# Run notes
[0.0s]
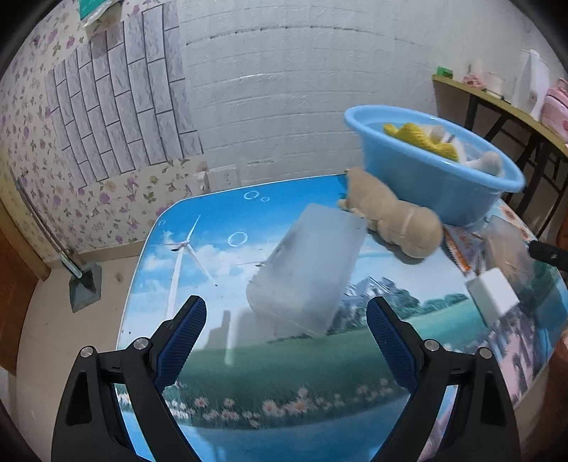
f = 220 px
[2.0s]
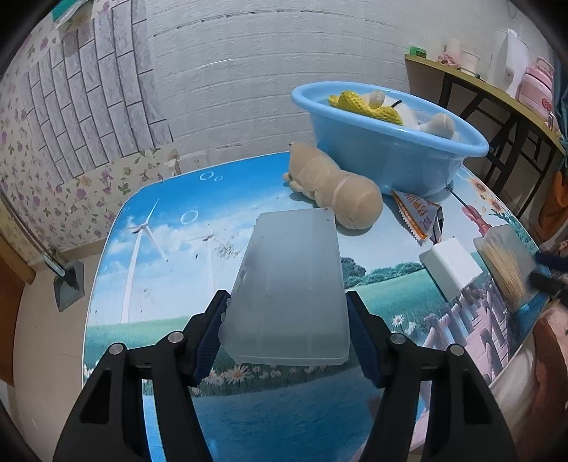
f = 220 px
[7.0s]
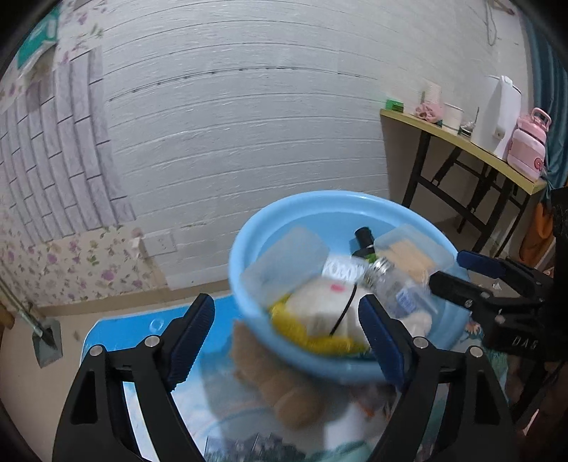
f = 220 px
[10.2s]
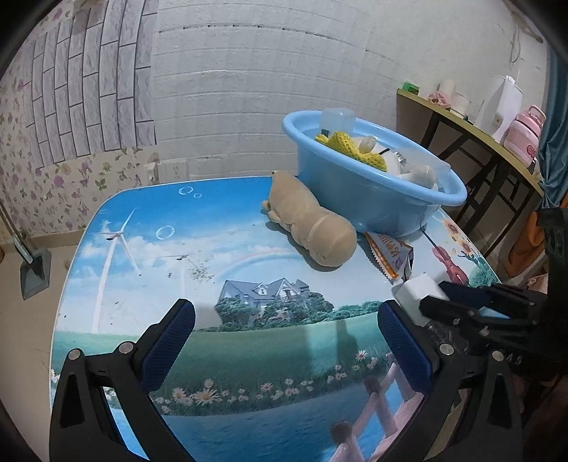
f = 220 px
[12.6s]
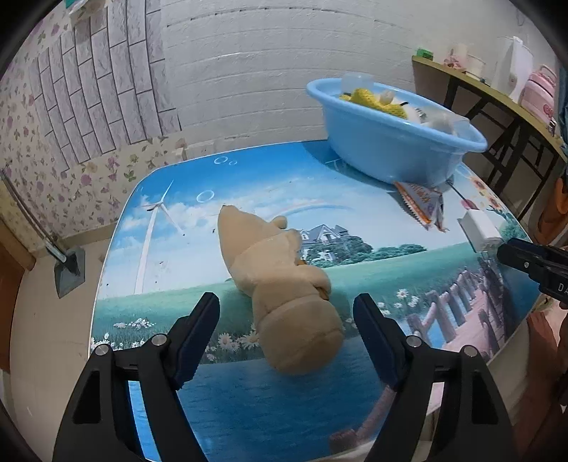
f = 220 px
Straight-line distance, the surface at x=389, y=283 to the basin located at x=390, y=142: 13.0 centimetres.
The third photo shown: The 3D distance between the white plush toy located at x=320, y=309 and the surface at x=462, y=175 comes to 144.9 centimetres.
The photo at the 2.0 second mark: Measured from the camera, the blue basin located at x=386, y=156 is 16.9 centimetres away.
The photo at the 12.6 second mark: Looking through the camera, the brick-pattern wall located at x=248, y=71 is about 53.7 centimetres away.
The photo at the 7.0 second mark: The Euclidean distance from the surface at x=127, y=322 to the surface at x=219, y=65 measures 59.5 centimetres.
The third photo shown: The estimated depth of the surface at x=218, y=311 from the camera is 25.2 centimetres.
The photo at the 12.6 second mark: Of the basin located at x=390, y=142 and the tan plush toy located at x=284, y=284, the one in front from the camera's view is the tan plush toy.
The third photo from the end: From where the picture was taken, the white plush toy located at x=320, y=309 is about 13.4 centimetres away.
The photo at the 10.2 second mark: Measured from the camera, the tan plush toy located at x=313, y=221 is 18.6 centimetres away.
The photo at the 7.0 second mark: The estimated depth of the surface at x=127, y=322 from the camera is 22.4 centimetres.
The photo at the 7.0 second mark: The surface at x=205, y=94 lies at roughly 45.9 centimetres from the camera.
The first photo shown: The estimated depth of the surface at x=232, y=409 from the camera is 10.6 centimetres.
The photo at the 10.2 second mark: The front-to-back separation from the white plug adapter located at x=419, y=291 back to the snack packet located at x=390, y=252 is 3.7 centimetres.
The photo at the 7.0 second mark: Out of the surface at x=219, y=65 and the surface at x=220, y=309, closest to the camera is the surface at x=220, y=309.
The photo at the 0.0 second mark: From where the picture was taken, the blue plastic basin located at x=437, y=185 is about 15.7 centimetres away.
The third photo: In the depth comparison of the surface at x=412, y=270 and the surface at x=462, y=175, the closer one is the surface at x=412, y=270.
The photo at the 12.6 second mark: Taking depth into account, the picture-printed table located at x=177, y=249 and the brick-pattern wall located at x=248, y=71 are 64.2 centimetres apart.
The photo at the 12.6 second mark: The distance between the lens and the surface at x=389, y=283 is 15.5 centimetres.
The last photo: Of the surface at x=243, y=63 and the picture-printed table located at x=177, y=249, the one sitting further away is the surface at x=243, y=63.
